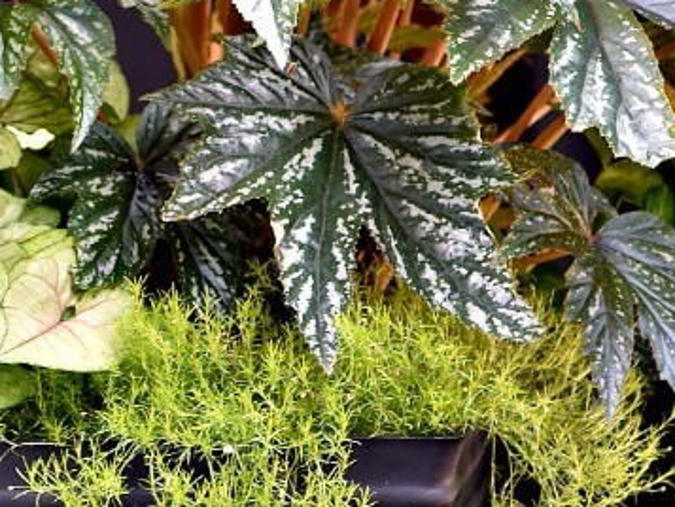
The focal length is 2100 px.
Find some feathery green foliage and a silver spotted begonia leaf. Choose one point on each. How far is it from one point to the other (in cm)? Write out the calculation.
Feathery green foliage: at (294, 454), depth: about 66.6 cm
Silver spotted begonia leaf: at (350, 180), depth: about 68.0 cm
Offset in the image plane: about 8.9 cm
Depth offset = 68.0 - 66.6 = 1.4 cm
Total distance = sqrt(offset in the image plane^2 + depth offset^2) = sqrt(8.9^2 + 1.4^2) = 9.0 cm
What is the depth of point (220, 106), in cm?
68.7
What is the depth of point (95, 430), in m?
0.673
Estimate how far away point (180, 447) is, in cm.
66.1
